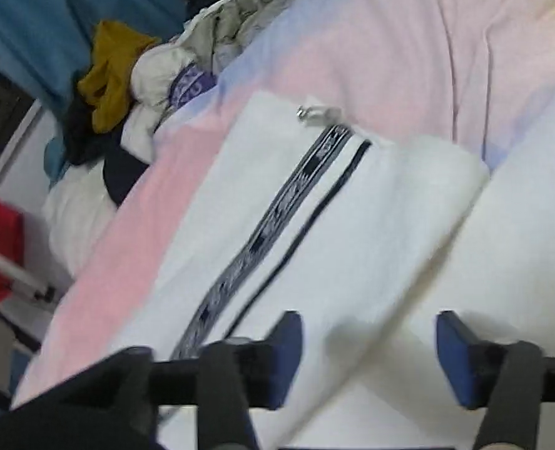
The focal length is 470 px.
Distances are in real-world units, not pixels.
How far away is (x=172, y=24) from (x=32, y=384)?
1.287 meters

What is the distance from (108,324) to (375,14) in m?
0.370

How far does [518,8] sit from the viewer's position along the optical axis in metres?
0.268

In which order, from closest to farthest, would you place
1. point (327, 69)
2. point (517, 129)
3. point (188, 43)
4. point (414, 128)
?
point (517, 129) < point (414, 128) < point (327, 69) < point (188, 43)

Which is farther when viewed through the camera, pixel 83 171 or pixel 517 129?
pixel 83 171

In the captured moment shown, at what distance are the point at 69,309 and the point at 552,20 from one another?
1.751 feet

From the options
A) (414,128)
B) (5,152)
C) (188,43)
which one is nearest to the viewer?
(414,128)

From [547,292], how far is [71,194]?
1.214 metres

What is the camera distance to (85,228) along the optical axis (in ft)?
3.488

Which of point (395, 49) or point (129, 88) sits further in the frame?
point (129, 88)

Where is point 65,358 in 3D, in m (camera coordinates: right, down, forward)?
(-0.233, 0.141, 0.454)

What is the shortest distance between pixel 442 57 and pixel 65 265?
1.049 meters

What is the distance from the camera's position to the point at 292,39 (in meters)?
0.426

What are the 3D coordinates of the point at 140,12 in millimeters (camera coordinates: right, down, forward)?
(-484, -696, 1407)

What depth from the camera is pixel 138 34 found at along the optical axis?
1.199m

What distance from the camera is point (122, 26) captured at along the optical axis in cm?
121.6

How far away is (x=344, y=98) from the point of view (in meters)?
0.342

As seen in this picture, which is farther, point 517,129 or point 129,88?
point 129,88

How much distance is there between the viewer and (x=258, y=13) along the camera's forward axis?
1.033 meters

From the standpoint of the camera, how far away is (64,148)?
48.09 inches

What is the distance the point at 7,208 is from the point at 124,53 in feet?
2.561

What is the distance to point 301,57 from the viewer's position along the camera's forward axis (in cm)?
40.3

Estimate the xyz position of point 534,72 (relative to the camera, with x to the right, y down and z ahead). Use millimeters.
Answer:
(149, -92, 237)
